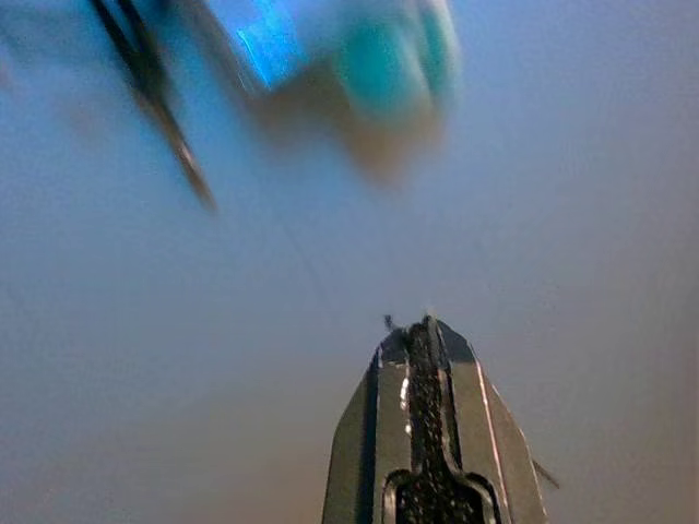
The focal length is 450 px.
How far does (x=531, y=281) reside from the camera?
307 millimetres

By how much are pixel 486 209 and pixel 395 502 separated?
230 mm

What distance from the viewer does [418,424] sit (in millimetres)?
75

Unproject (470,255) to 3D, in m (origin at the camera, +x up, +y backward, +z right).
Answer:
(0.003, -0.277, 0.072)

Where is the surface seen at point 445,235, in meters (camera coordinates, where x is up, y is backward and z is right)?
(0.015, -0.264, 0.054)

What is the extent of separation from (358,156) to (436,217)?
0.06 meters

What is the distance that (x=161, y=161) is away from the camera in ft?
0.62

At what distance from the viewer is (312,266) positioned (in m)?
0.23

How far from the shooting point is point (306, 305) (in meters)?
0.24

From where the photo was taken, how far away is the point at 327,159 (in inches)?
8.63

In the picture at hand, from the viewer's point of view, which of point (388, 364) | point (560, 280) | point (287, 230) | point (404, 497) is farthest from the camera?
point (560, 280)

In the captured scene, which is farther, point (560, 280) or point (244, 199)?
point (560, 280)

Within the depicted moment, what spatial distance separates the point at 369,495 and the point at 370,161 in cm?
18.4

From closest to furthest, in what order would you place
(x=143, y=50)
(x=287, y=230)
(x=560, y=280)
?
1. (x=143, y=50)
2. (x=287, y=230)
3. (x=560, y=280)

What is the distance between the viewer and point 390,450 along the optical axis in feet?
0.23

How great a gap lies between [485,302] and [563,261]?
0.237ft

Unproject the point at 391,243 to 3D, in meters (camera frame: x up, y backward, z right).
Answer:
(0.010, -0.248, 0.021)

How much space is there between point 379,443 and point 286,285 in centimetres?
16.6

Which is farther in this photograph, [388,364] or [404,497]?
[388,364]

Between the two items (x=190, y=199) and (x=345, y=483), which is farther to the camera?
(x=190, y=199)

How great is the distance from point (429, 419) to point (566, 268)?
28.3cm

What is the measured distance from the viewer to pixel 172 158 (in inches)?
7.52

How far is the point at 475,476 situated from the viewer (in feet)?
0.22
